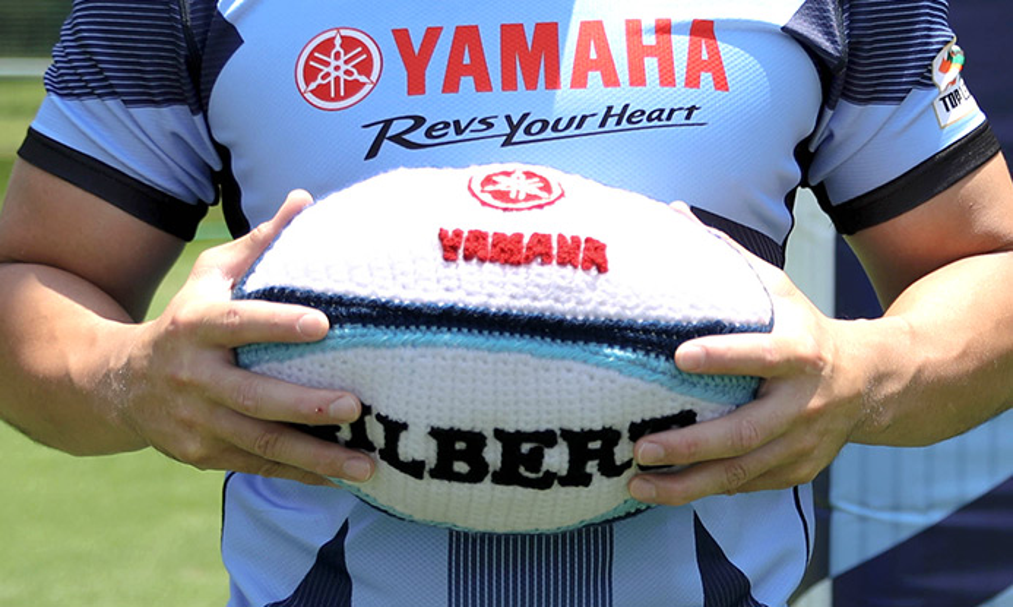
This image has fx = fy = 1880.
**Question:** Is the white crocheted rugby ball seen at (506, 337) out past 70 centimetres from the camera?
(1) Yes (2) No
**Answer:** 1

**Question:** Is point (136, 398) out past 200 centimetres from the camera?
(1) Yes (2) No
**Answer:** 2

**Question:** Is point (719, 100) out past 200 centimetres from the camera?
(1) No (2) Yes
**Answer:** 1

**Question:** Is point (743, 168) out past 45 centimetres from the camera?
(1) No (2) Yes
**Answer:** 2

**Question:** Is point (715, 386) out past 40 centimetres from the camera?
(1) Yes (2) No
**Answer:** 1

